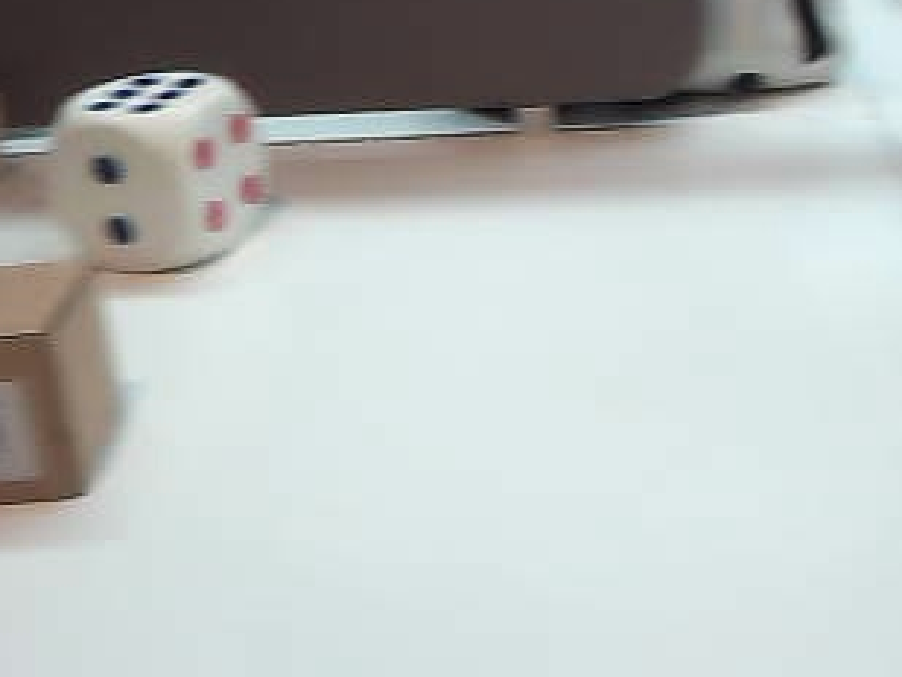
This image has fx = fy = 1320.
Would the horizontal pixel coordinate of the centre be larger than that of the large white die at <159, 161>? yes
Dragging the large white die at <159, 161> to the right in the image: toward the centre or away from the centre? toward the centre
